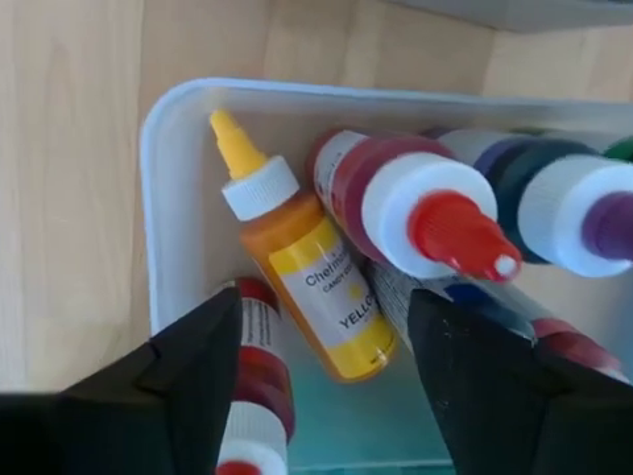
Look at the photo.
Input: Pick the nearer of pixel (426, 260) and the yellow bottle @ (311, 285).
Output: pixel (426, 260)
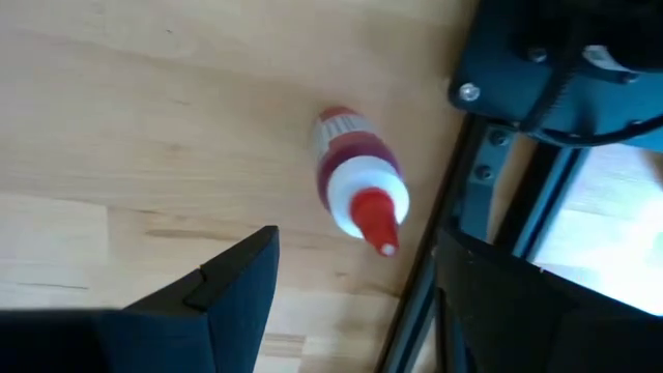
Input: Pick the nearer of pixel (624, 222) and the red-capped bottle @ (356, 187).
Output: the red-capped bottle @ (356, 187)
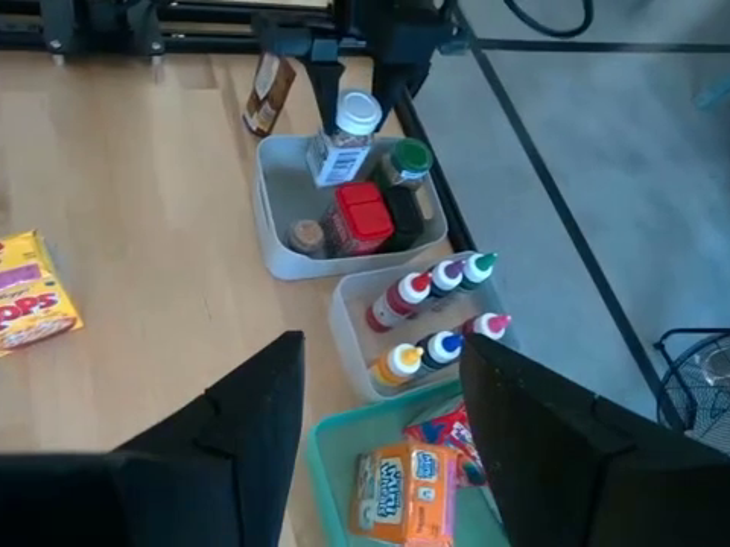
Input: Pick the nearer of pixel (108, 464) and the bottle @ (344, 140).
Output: pixel (108, 464)
